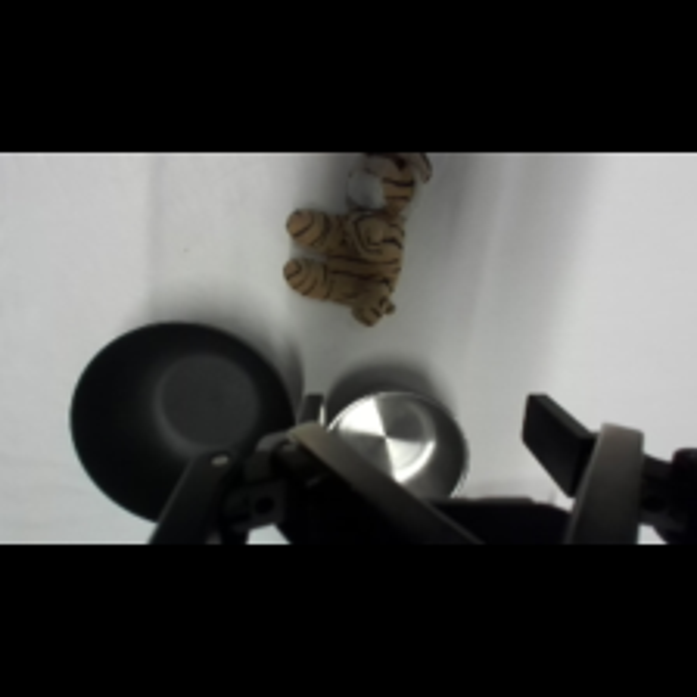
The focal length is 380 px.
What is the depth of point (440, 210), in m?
0.333
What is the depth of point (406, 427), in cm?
37.0
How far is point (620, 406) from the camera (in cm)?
38.8
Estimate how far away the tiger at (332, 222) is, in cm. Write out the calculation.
Physical size: about 9.2 cm
Edges: (293, 212), (404, 242)
Size in pixels = sqrt((404 - 293)^2 + (242 - 212)^2) = 115 px
Distance = focal length * physical size / size in pixels = 380 * 9.2 / 115 = 30.4 cm
